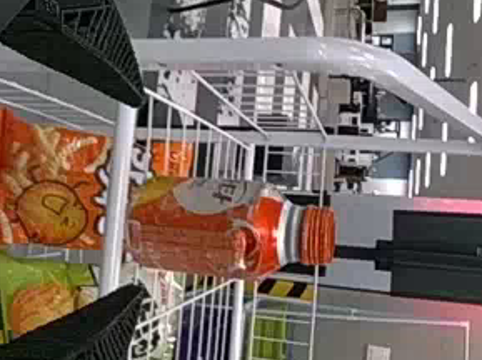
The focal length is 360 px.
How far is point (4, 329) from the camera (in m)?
0.41
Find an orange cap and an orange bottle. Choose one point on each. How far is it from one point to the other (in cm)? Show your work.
Orange cap: pixel (319, 217), depth ≈ 22.5 cm
Orange bottle: pixel (214, 227), depth ≈ 21.6 cm
Offset across the image ≈ 6.4 cm
Depth offset = 22.5 - 21.6 = 0.9 cm
Straight-line distance = √(offset across the image² + depth offset²) = √(6.4² + 0.9²) = 6.5 cm
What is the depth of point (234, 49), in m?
0.21
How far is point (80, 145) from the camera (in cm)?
43.3
